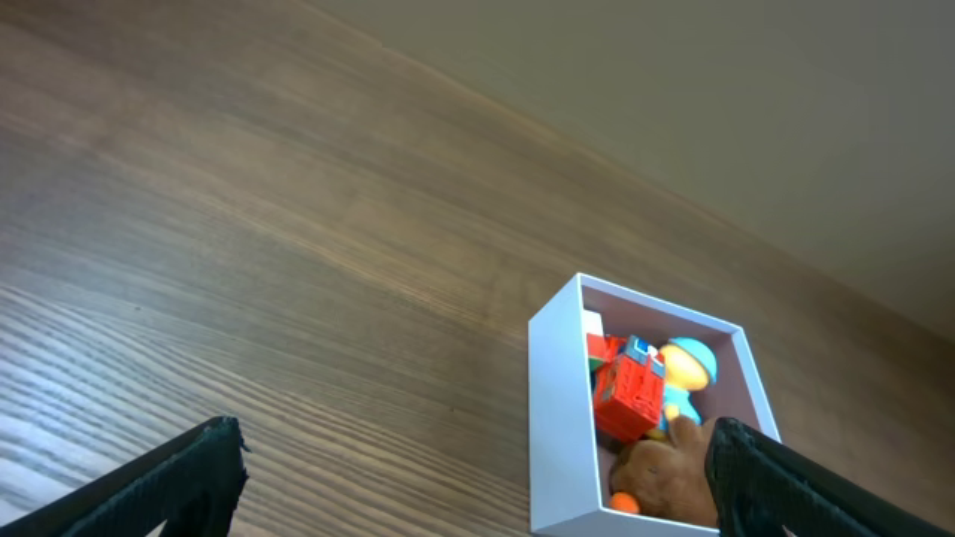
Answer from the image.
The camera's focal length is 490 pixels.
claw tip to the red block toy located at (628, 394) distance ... 0.327 metres
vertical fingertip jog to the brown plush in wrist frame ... down 0.231 metres
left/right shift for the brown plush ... right 0.138 metres
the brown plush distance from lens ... 0.369 metres
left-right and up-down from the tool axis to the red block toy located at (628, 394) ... right 0.121 metres, then down 0.191 metres
